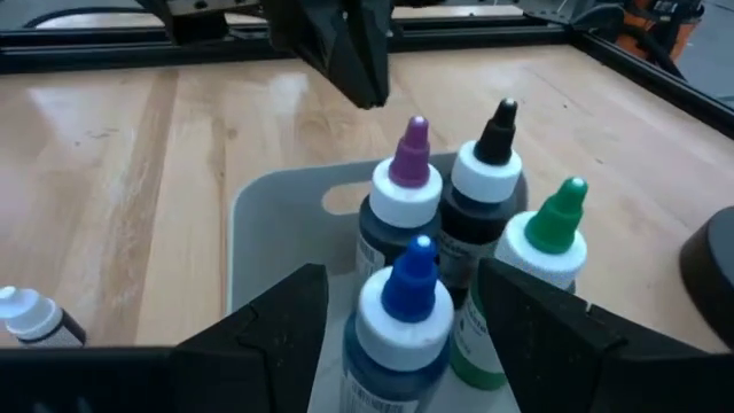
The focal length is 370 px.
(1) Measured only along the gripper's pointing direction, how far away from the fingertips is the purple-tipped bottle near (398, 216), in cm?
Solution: 3 cm
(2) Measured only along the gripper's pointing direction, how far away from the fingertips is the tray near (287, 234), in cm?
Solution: 7 cm
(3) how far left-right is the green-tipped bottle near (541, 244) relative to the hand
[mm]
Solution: right by 46 mm
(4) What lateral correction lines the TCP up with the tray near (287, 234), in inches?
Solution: left by 2 in
